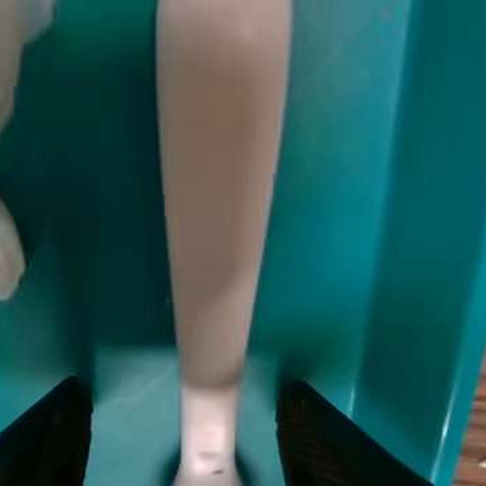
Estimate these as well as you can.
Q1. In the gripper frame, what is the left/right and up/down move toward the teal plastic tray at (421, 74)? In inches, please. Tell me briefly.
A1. Shift 1.6 inches right and 2.6 inches up.

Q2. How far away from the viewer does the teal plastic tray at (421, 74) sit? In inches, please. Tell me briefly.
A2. I'd estimate 2.9 inches.

